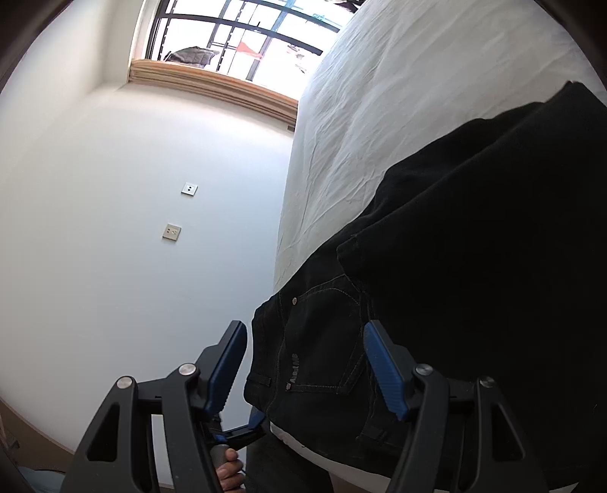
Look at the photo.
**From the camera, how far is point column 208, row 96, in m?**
1.627 m

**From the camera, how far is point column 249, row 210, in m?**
1.374 m

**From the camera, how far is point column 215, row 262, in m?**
1.156 m

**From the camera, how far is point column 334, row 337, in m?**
0.217 m

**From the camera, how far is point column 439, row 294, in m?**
0.125 m

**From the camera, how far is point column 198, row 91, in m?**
1.569 m

